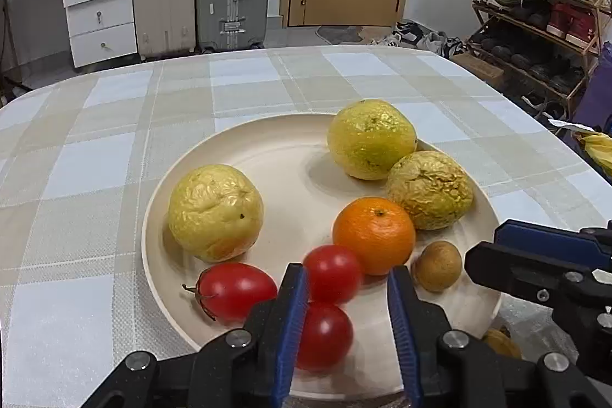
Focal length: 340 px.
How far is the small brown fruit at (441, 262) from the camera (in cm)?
22.5
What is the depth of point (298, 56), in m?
0.535
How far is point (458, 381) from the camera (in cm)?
6.4
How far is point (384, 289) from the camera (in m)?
0.220
